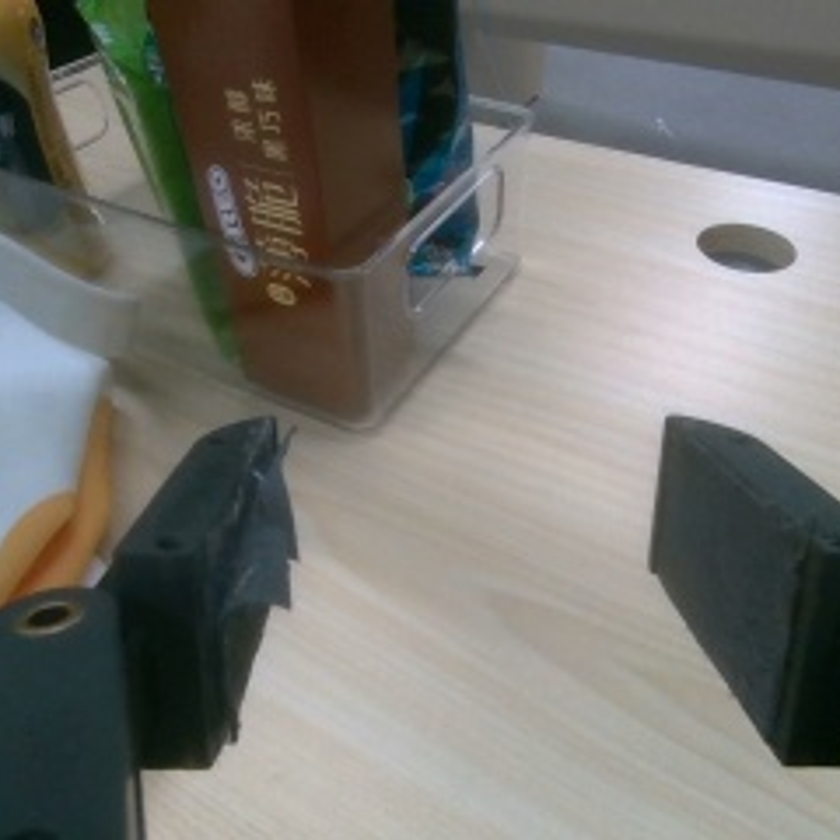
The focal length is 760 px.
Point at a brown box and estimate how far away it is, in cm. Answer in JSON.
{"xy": [281, 64], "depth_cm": 21.0}
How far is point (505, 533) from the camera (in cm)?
27.0
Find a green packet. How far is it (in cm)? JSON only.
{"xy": [127, 78], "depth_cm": 24.2}
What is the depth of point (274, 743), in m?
0.218
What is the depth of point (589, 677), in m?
0.229
